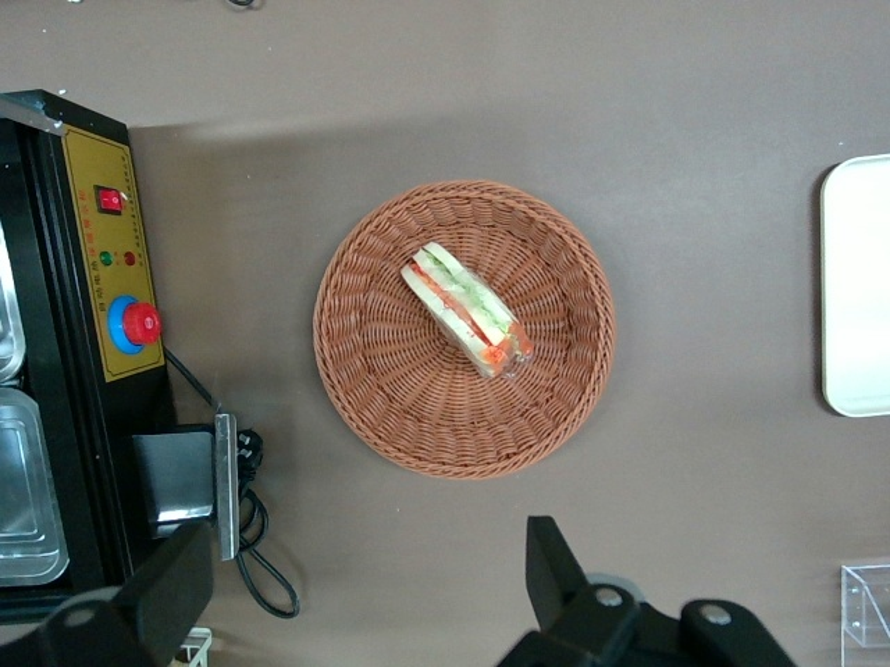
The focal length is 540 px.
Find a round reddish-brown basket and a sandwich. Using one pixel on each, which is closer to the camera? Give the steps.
Round reddish-brown basket: pixel (366, 395), depth ≈ 56.4 cm
Sandwich: pixel (466, 313), depth ≈ 47.2 cm
Depths: 47.2 < 56.4
Closer to the camera: sandwich
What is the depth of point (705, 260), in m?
0.558
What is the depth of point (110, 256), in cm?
50.7
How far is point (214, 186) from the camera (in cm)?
57.3
